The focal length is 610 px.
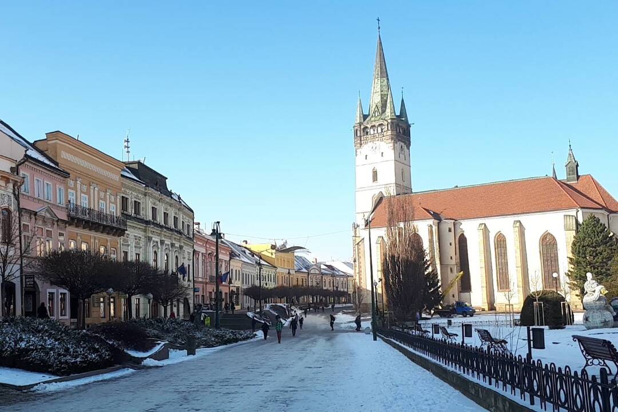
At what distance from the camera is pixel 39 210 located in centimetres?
3238

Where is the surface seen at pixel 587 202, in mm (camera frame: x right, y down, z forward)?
(33782, -381, 73812)

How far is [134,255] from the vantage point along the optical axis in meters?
45.8

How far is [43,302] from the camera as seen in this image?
31.1 meters

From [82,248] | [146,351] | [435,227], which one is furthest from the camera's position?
[435,227]

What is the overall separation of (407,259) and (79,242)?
2816 cm

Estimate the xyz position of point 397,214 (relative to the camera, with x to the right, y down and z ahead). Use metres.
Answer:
(8.64, 0.86, 59.19)

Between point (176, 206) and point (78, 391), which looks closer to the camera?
point (78, 391)

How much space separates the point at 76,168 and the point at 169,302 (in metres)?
14.9

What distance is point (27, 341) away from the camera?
56.1 feet

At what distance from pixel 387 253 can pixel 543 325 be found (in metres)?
20.2

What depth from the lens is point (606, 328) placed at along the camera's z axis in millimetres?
30469

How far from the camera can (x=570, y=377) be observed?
752 centimetres

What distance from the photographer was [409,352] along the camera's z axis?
22.8 metres

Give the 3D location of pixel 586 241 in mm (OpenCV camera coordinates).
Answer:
(29936, 3800, 65812)

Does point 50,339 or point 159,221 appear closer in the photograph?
point 50,339

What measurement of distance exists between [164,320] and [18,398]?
64.5 feet

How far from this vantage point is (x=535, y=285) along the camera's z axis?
230 feet

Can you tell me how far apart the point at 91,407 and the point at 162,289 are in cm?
2708

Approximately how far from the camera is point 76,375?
1709 centimetres

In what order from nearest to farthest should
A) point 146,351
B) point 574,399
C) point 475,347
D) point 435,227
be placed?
point 574,399 → point 475,347 → point 146,351 → point 435,227

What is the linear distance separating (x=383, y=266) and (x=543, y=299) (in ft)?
66.4
